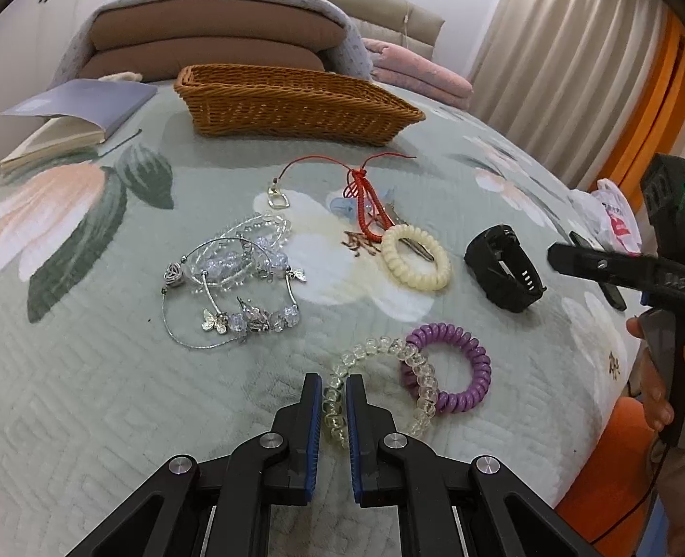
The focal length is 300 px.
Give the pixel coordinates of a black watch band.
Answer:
(504,274)

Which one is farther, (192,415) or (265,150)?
(265,150)

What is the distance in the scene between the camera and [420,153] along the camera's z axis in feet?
1.302

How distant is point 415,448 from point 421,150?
17.04 inches

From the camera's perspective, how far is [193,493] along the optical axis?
0.161ft

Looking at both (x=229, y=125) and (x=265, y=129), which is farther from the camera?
(x=265, y=129)

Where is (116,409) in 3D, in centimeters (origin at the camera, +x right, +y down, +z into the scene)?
(-9.1, 5.0, 8.5)

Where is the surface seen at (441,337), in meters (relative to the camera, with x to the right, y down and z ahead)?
(0.054, 0.031, 0.153)

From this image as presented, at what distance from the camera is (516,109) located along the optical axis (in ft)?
5.237

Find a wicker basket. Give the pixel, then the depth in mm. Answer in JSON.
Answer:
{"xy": [294, 101], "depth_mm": 253}

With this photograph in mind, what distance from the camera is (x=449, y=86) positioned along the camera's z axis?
1283 mm

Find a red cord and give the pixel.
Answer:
(367, 207)

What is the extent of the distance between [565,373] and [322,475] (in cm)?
19.9

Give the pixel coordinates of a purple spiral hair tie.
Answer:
[468, 361]

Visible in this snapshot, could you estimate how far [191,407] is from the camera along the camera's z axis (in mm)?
99

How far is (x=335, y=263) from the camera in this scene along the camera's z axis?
178 mm

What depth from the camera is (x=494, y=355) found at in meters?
0.164

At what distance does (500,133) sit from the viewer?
1.781 meters

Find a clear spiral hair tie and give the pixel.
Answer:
(426, 383)

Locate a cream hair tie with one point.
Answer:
(415, 258)

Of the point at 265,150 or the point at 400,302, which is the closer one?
the point at 400,302

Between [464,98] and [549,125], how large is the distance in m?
0.651

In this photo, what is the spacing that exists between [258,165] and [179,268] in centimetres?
14.2
